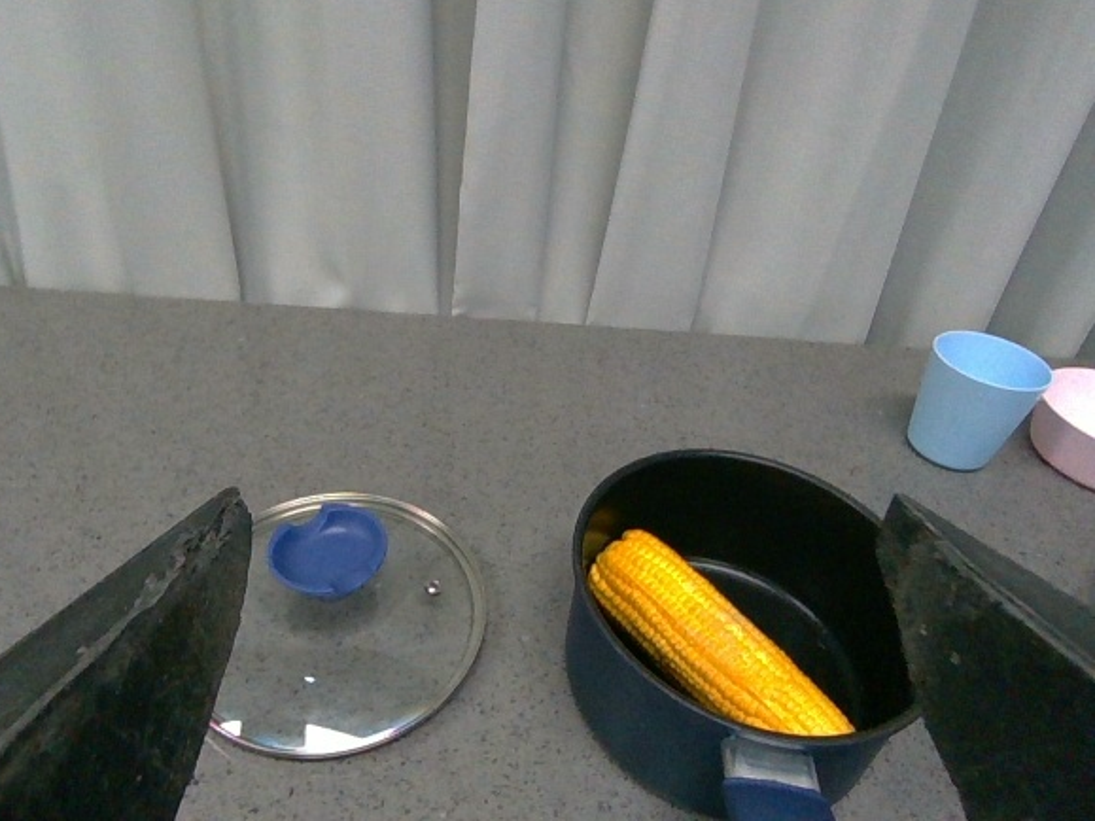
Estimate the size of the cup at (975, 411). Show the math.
True span ≈ 10.4 cm
Endpoints: (958, 469), (999, 337)
Span in the image = √((999 - 958)² + (469 - 337)²) = 138 px
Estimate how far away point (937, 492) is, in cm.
54.6
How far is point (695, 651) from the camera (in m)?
0.35
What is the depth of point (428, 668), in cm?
39.2
